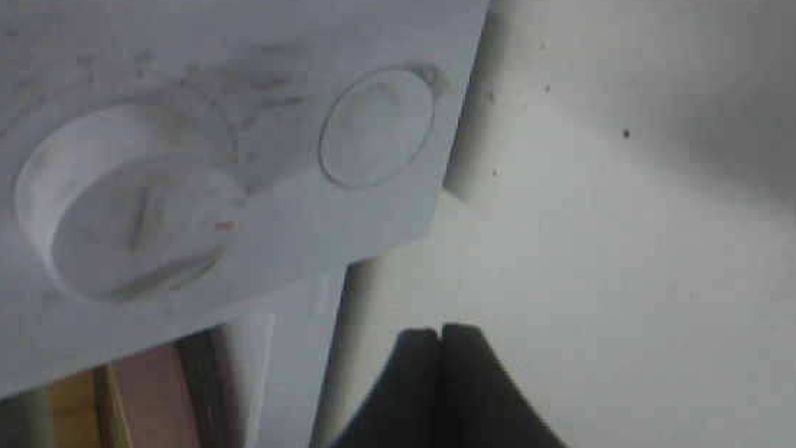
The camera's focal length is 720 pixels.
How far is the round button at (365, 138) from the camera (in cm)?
18.0
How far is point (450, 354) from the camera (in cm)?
10.4
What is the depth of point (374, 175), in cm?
19.0
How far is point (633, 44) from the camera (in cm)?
17.3
